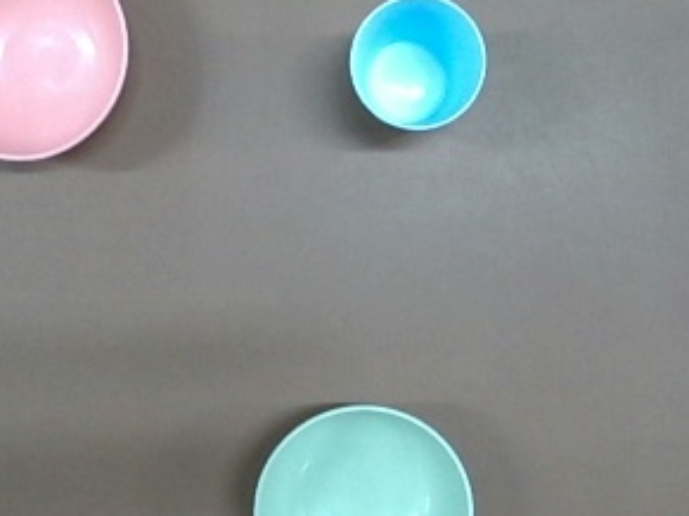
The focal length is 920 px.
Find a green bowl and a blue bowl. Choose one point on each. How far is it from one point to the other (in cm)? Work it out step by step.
Green bowl: pixel (363, 493), depth ~ 60.6 cm
Blue bowl: pixel (415, 50), depth ~ 57.5 cm
Gap across the image ~ 28.7 cm
Depth gap = 60.6 - 57.5 = 3.1 cm
Total distance = sqrt(gap across the image**2 + depth gap**2) = sqrt(28.7**2 + 3.1**2) = 28.9 cm
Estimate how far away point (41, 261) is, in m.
0.604
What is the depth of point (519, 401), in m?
0.609
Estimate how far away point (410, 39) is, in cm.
57.1
